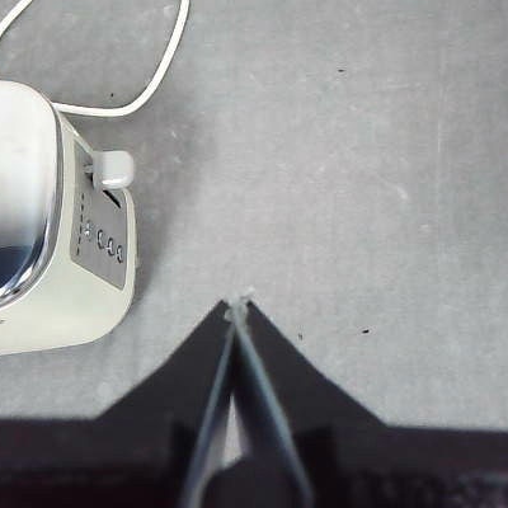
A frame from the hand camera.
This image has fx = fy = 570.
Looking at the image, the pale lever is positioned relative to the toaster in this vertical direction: up.
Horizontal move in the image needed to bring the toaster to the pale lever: right.
